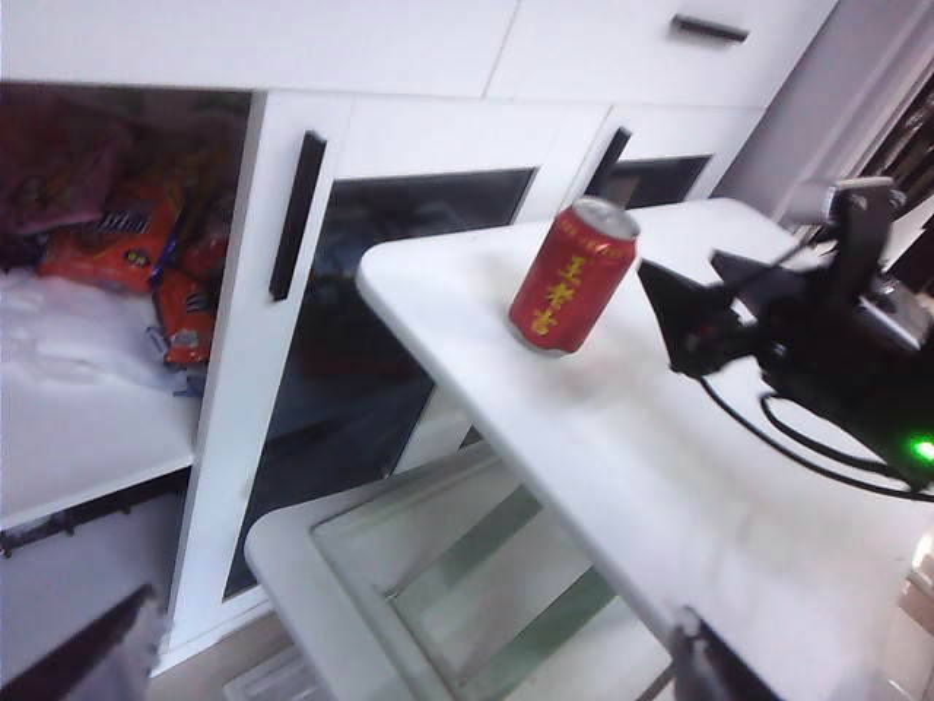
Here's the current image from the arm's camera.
[INFO] the can seen at <574, 278> length: 12.1 centimeters
[INFO] width (the can seen at <574, 278>): 6.2 centimeters
